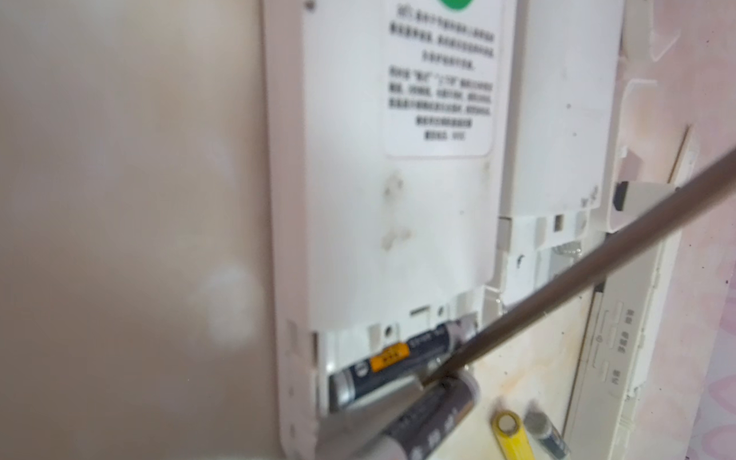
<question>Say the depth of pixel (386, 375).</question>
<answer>Roughly 7.8 centimetres from the viewpoint.</answer>
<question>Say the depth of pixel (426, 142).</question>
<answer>Roughly 7.0 centimetres from the viewpoint.</answer>
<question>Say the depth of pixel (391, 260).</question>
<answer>Roughly 6.9 centimetres from the viewpoint.</answer>
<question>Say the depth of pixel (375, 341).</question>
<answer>Roughly 7.3 centimetres from the viewpoint.</answer>
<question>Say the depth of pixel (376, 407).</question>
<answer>Roughly 8.2 centimetres from the viewpoint.</answer>
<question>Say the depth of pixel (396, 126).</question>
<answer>Roughly 6.6 centimetres from the viewpoint.</answer>
